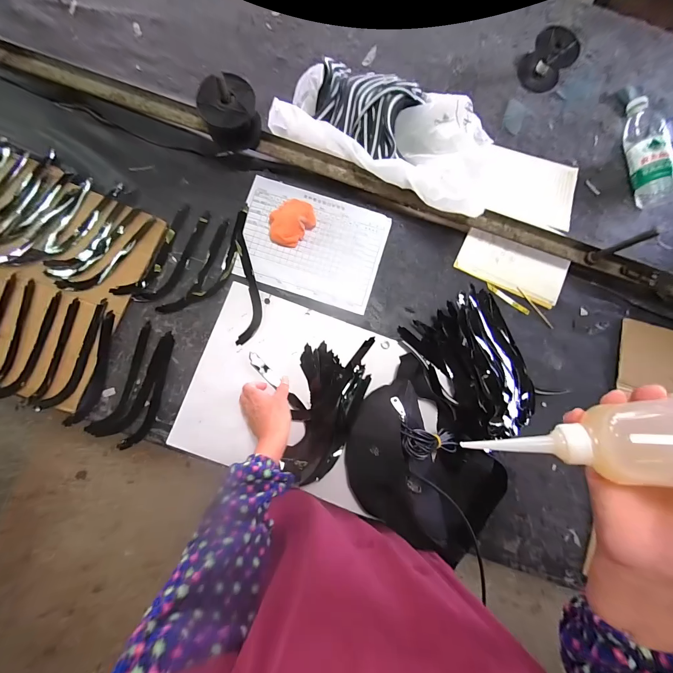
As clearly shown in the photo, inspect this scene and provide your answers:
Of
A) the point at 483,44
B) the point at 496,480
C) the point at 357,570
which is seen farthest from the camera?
the point at 483,44

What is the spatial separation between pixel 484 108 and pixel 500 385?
60.8 cm

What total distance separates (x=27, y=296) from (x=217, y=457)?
1.541 ft

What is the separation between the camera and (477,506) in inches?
21.85

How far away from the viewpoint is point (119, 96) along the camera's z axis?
58.7 centimetres

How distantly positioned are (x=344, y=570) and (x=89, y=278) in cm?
64.8

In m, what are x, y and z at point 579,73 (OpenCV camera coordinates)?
(0.567, -0.612, 0.715)

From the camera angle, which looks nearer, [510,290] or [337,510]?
[337,510]

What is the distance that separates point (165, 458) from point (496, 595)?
1535 millimetres

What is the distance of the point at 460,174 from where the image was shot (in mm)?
543

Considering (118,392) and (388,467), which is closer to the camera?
(388,467)

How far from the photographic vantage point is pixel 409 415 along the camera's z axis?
492 mm

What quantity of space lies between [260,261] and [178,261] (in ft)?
0.524

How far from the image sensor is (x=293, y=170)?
0.641 metres

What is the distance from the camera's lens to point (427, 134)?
0.611 metres

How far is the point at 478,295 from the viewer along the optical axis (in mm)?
578

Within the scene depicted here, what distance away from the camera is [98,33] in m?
0.659

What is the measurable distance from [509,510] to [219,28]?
1151mm

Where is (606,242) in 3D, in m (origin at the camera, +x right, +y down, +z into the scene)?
(0.572, -0.200, 0.649)

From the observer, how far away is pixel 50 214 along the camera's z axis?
0.595 m

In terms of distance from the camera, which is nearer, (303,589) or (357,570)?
(303,589)

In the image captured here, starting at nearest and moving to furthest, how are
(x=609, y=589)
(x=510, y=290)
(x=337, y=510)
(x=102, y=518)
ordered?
(x=609, y=589), (x=337, y=510), (x=510, y=290), (x=102, y=518)

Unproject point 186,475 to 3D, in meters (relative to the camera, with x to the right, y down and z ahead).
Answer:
(-0.651, 0.601, 1.330)
